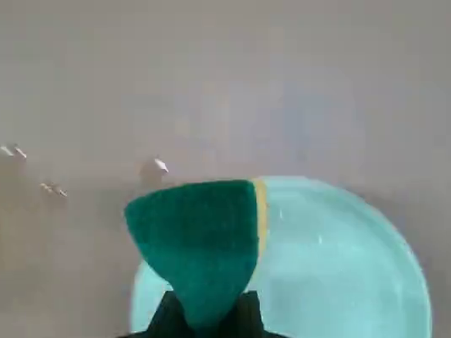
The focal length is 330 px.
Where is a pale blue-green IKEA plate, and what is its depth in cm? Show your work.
Pixel: (339, 280)
Opposite edges: (267, 248), (430, 314)
Apparent span = sqrt((430 - 267)**2 + (314 - 248)**2) = 176 px
Actual span ~ 10.8 cm
Depth = focal length * actual span / apparent span = 330 * 10.8 / 176 = 20.3 cm
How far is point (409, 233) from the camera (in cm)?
21.1
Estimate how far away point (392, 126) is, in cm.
20.4
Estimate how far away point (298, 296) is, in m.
0.218
